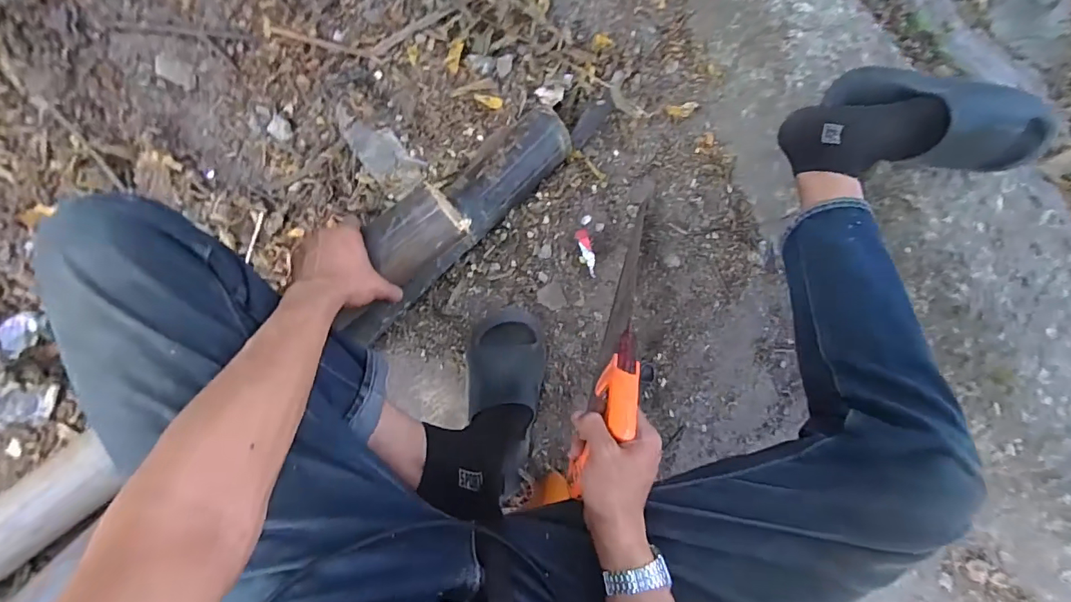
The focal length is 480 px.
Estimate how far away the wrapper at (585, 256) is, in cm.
78.2
